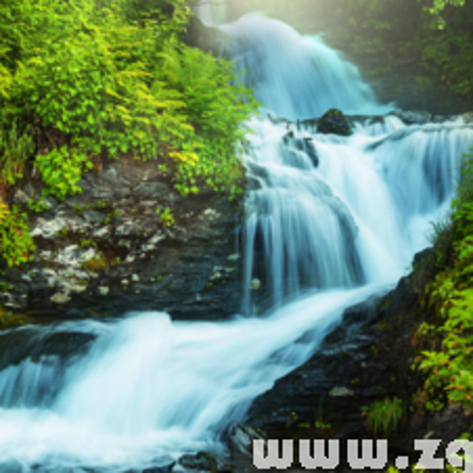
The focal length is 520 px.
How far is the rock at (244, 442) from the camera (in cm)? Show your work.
Opposite edges: (226, 433), (253, 451)
True size ≈ 30.1 cm
Size in pixels = √((253 - 226)² + (451 - 433)²) = 32 px
Distance from the camera = focal length × true size / size in pixels = 520 × 30.1 / 32 = 489.1 cm
